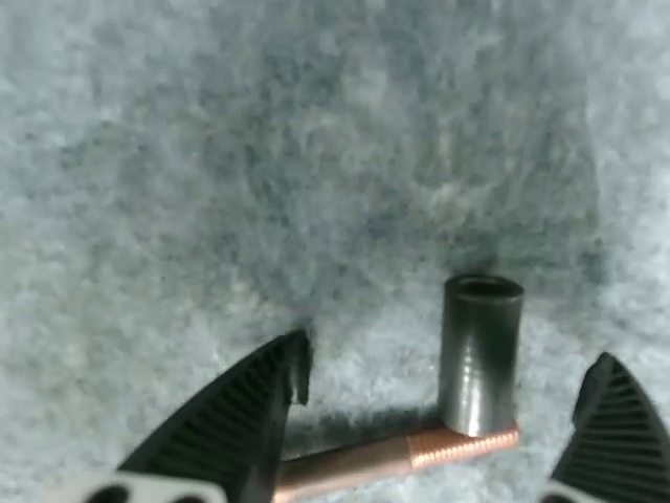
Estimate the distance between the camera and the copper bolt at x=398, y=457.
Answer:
11.3cm
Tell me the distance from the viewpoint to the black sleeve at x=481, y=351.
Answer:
10.0cm
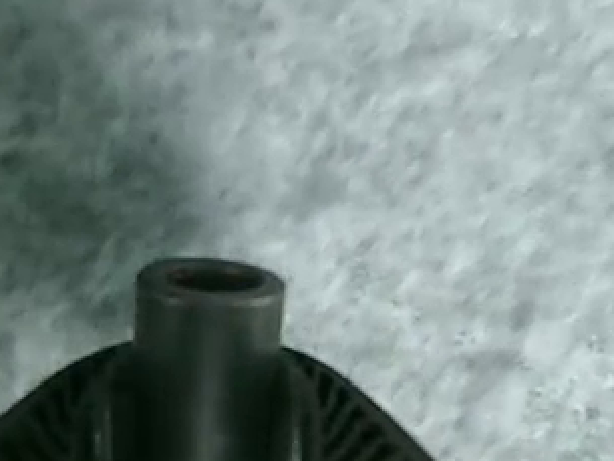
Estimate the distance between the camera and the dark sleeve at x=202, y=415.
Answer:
10.4cm
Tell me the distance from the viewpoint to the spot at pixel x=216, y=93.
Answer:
14.5cm
